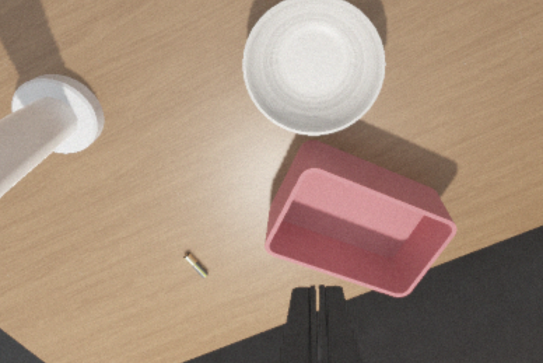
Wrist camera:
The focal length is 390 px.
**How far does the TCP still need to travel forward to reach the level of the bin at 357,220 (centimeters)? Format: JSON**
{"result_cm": 32}

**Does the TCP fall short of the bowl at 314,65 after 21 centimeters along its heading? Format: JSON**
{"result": true}

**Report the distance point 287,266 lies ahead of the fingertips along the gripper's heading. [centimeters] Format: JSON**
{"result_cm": 33}

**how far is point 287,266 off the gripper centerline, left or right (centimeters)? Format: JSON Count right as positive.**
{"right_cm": -4}

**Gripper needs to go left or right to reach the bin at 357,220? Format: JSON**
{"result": "right"}

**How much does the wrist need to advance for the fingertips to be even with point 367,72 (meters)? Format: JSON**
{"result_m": 0.31}

